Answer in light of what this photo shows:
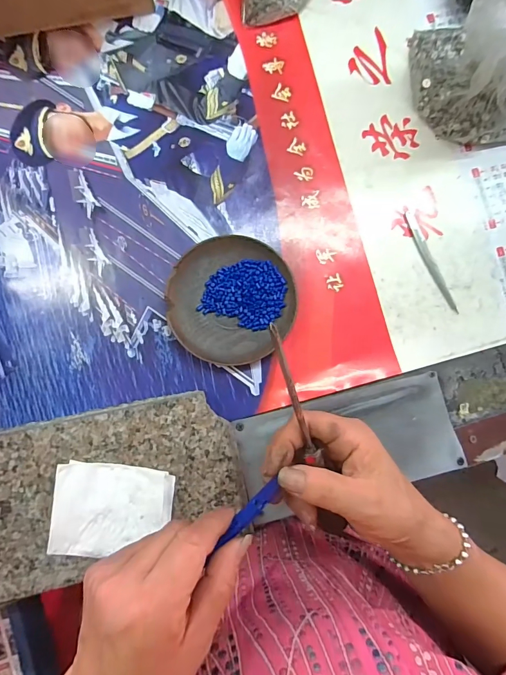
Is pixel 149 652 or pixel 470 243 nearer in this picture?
pixel 149 652

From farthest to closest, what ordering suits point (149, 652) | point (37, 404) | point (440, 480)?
point (440, 480), point (37, 404), point (149, 652)

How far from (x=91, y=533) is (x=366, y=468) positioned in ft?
0.767

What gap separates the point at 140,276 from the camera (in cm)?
34.5

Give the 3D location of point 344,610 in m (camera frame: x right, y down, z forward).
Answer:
(0.060, 0.179, 0.242)

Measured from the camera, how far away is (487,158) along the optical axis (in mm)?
365

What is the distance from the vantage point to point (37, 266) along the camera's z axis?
0.342 metres

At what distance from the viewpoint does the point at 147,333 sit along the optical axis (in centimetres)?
34.2

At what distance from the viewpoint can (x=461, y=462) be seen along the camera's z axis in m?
0.339

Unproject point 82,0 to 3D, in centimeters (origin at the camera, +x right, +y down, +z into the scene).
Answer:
(-15.4, -30.3, 33.2)

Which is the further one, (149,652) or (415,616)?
(415,616)

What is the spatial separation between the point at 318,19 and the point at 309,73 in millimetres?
54

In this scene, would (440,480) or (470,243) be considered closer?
(470,243)

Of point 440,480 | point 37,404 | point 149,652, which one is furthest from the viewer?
point 440,480

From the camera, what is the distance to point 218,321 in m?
0.341

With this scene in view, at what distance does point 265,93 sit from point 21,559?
0.472m

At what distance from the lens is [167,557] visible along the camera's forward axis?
197 millimetres

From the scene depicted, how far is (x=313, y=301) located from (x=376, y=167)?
0.147 m

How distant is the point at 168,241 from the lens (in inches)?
13.74

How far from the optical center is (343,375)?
344 mm

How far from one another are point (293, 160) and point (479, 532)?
3.973 ft

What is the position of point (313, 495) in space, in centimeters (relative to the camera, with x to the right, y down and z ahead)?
(3.7, 9.5, 22.1)

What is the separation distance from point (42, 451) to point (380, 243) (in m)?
0.357
